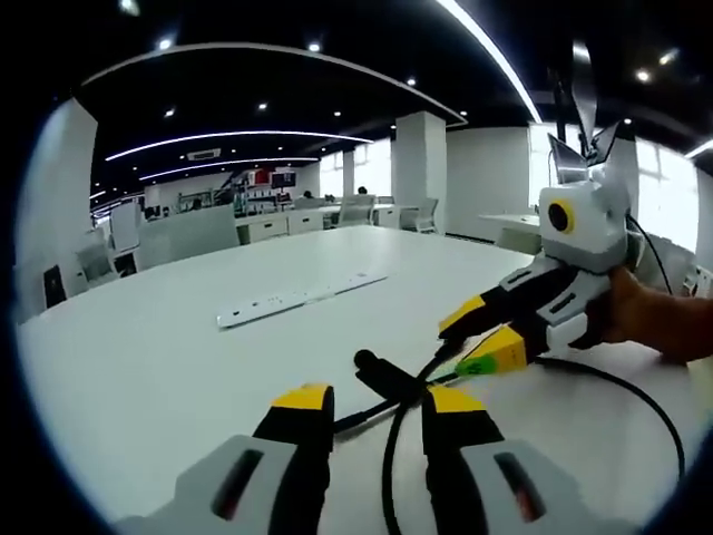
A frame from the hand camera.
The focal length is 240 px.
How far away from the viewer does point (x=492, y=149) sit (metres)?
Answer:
4.02
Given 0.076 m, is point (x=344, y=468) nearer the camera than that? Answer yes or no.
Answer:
No.
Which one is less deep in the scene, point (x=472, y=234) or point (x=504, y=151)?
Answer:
point (x=504, y=151)
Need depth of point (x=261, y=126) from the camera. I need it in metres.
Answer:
3.91
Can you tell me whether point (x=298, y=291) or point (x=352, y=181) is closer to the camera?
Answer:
point (x=298, y=291)
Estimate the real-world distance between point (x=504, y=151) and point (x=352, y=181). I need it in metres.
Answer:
3.91
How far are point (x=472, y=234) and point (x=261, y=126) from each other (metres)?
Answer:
5.29
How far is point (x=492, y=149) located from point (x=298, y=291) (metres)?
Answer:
5.27
